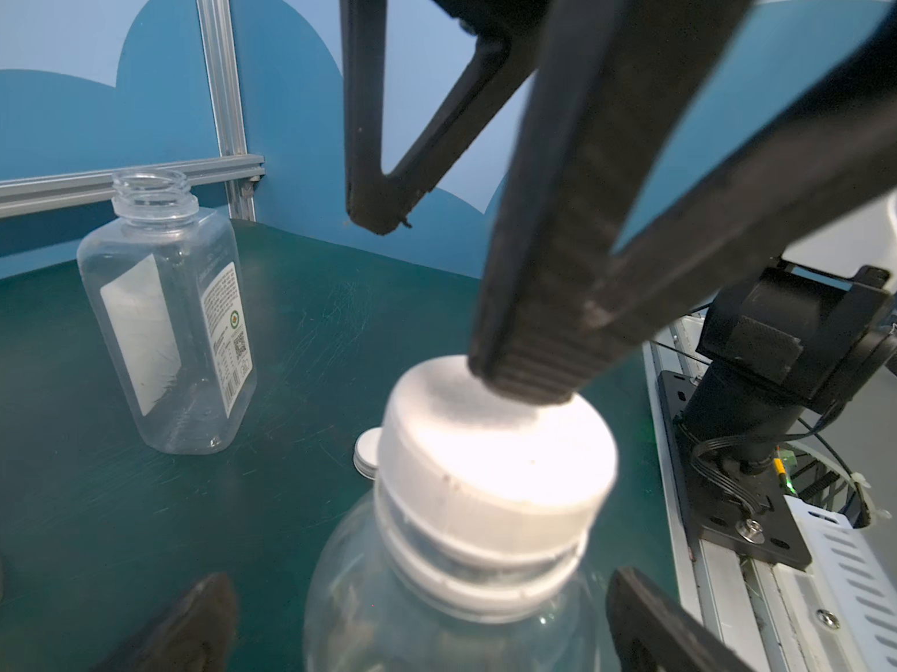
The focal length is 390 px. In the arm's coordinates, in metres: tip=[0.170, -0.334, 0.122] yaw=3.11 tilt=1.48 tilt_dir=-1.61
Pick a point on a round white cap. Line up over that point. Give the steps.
Round white cap: pixel (496, 474)
Going straight down, the gripper lands: below the picture
Gap right in the picture ~ 0.006 m
Gap up in the picture ~ -0.015 m, after correcting for the viewing angle (in raw pixels, the point is above the landing spot)
Picture right, in the arm's axes = (cos(yaw), sin(yaw)) = (cos(3.11), sin(3.11)) = (-1.000, 0.032)
Picture up, in the arm's axes = (-sin(yaw), cos(yaw)) = (-0.032, -1.000)
Move = gap right * picture right + gap up * picture up = 0.006 * (-1.000, 0.032) + (-0.015) * (-0.032, -1.000) = (-0.006, 0.015) m
Goal = tip + move = (0.170, -0.334) + (-0.006, 0.015) = (0.164, -0.319) m
Distance to move = sqrt((-0.006)**2 + 0.015**2) = 0.016 m
Lined up to begin with (within 0.02 m)? 0.016 < 0.02, so yes
